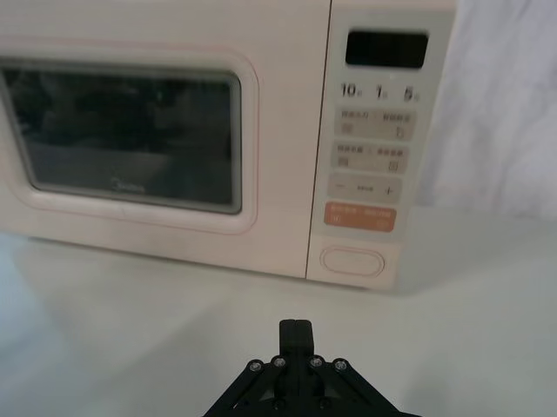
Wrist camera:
The distance from the camera to the spot at x=504, y=74 is 48.7 centimetres.
The distance from the camera to the spot at x=100, y=379 is 24.4 centimetres.
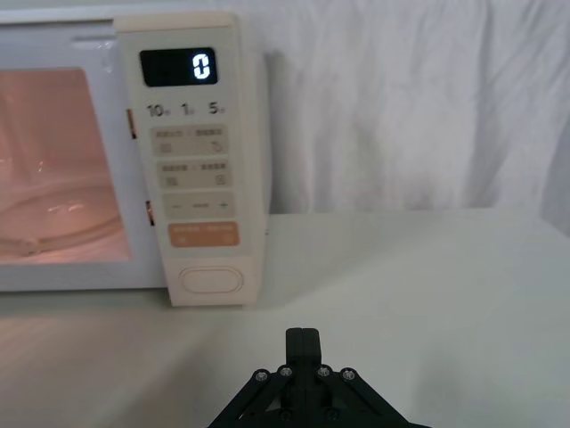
The distance from the camera to the spot at x=329, y=301 is 34.6 centimetres.
The distance from the camera to the spot at x=76, y=172 is 51.3 centimetres.
